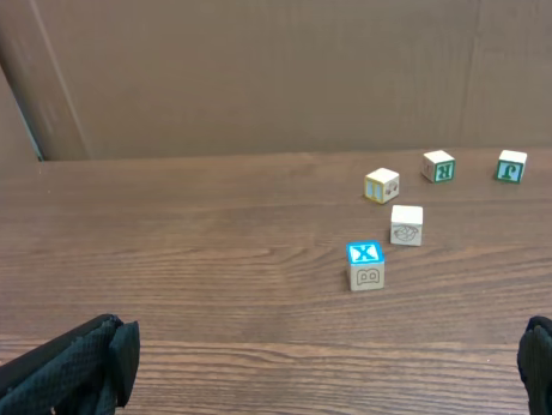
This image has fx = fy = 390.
**In the horizontal range covered by the green-edged wooden cube at pixel (x=510, y=168) and the web cube at pixel (x=364, y=251), is the green-edged wooden cube at pixel (x=510, y=168) at the right or left end?**
Right.

**If the image were flipped vertically, which would be further left, the green-edged wooden cube at pixel (x=510, y=168) or the web cube at pixel (x=364, y=251)?**
The web cube.

